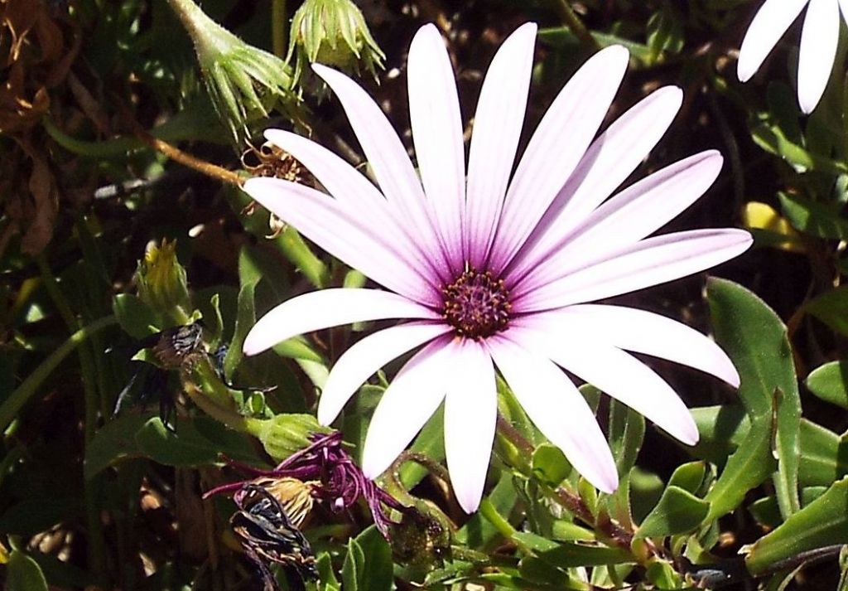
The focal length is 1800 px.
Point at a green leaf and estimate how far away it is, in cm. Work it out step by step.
Location: (757, 397)
Opposite edges: (745, 288), (784, 515)
Size in the image = sqrt((784 - 745)**2 + (515 - 288)**2) = 230 px
Actual size ~ 3.2 cm
Depth = focal length * actual size / size in the image = 1800 * 3.2 / 230 = 25.0 cm
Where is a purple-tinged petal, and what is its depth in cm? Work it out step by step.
Location: (496, 138)
Opposite edges: (472, 266), (520, 26)
Size in the image = sqrt((520 - 472)**2 + (266 - 26)**2) = 245 px
Actual size ~ 3.0 cm
Depth = focal length * actual size / size in the image = 1800 * 3.0 / 245 = 22.0 cm
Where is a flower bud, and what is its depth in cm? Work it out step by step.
Location: (164, 283)
Opposite edges: (152, 245), (177, 324)
Size in the image = sqrt((177 - 152)**2 + (324 - 245)**2) = 83 px
Actual size ~ 1.1 cm
Depth = focal length * actual size / size in the image = 1800 * 1.1 / 83 = 23.9 cm
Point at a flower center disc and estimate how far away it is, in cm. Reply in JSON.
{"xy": [477, 304], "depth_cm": 23.2}
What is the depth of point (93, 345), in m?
0.29
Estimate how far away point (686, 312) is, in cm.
31.1
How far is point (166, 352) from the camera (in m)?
0.23
